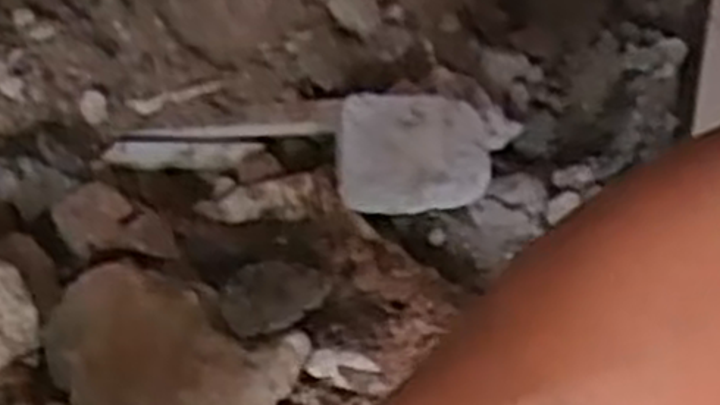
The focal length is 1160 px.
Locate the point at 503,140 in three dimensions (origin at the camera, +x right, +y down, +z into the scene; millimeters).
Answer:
(80, -35, 653)

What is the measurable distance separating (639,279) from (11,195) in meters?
0.34

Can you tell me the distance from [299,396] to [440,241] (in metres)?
0.13

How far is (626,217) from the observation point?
0.982 feet

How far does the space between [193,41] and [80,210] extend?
13.7cm

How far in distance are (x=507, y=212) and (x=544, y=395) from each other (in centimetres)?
32.3

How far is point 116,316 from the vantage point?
50.7cm

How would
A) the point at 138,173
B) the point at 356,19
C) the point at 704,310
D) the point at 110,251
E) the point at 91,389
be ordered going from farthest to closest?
the point at 356,19 > the point at 138,173 > the point at 110,251 > the point at 91,389 > the point at 704,310

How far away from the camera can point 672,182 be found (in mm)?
300

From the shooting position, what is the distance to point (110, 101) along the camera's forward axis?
0.60m

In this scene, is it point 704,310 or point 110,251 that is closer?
point 704,310

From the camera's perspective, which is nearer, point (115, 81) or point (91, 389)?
point (91, 389)

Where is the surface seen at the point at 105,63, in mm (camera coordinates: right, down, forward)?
(-136, -74, 614)

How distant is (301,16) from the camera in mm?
659

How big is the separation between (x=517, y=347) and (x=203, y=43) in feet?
1.25

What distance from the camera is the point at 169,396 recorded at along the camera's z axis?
478 mm

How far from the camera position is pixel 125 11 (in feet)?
2.08

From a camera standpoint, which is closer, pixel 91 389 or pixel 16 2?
pixel 91 389

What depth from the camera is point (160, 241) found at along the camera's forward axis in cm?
54.0

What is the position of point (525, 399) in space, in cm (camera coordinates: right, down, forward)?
(4.3, 5.1, 30.1)

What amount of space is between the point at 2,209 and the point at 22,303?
2.77 inches

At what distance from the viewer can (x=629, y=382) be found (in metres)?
0.29

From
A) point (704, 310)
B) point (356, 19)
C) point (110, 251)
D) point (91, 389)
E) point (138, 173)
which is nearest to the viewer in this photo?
point (704, 310)
